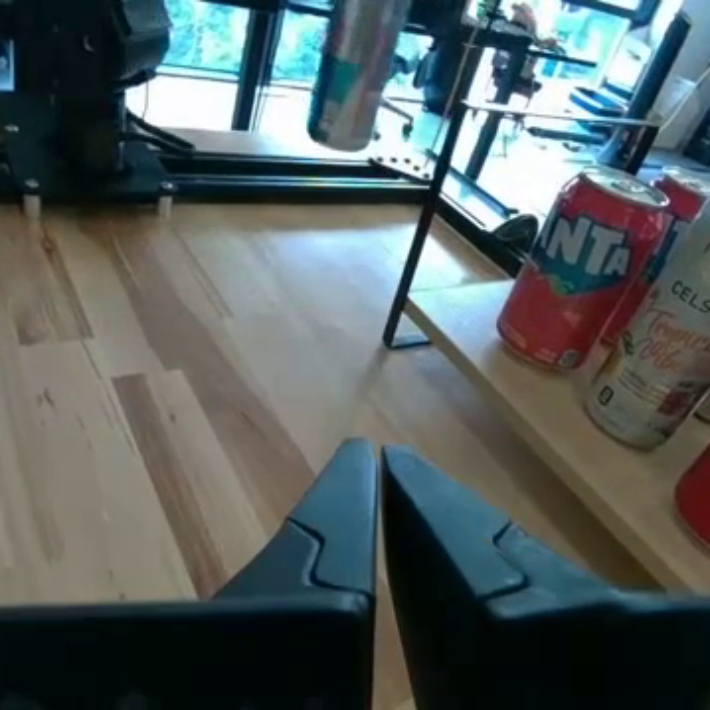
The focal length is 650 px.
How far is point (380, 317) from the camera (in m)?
0.520
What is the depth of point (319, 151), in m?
0.774
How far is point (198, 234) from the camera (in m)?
0.552
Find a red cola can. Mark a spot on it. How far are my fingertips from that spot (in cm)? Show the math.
Where the fingertips would meet: at (391, 467), depth ≈ 10.9 cm
Red cola can: at (606, 226), depth ≈ 36.4 cm
Ahead = object depth − fingertip depth = 36.4 − 10.9 = 25.5 cm
Right of the fingertips ≈ 14.7 cm
Down from the fingertips ≈ -9.3 cm
Straight-line distance = √(ahead² + right² + down²) = √(25.5² + 14.7² + (-9.3)²) = 30.9 cm
